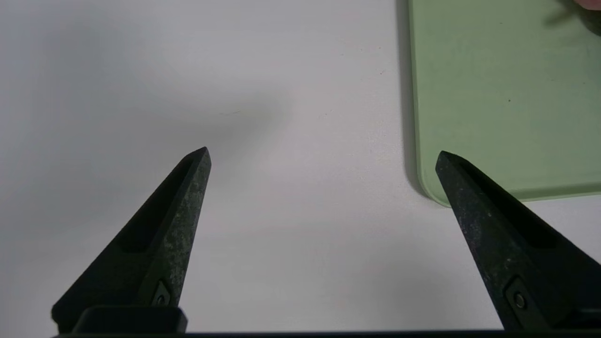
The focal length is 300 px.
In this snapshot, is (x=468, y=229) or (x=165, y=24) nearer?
(x=468, y=229)

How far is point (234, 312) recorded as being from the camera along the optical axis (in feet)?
0.85

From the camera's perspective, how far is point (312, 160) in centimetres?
25.3

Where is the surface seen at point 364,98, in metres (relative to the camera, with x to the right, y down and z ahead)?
(0.053, -0.060, 0.252)

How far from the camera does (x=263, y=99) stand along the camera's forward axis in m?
0.25

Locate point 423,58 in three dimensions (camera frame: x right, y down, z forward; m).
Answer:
(0.103, -0.094, 0.251)

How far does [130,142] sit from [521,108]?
33.0 centimetres

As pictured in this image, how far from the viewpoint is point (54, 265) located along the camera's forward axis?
0.25 meters

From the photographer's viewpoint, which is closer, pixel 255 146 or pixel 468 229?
pixel 468 229

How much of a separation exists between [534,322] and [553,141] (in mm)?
262

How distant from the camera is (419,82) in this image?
25.2 cm

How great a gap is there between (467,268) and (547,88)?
0.17m

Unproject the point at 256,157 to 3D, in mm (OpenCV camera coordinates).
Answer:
(-36, -11, 250)

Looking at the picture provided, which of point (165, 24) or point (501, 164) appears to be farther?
point (501, 164)

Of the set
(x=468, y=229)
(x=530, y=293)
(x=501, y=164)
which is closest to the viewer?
(x=530, y=293)

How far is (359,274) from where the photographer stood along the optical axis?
0.26 metres

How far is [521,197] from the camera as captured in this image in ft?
0.87

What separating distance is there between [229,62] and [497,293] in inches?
9.04

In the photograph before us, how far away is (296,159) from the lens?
253mm

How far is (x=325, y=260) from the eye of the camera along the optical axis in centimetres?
26.1

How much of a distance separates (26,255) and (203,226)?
0.14m

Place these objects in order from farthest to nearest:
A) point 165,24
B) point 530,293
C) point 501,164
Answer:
1. point 501,164
2. point 165,24
3. point 530,293

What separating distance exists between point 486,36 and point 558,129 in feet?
0.34
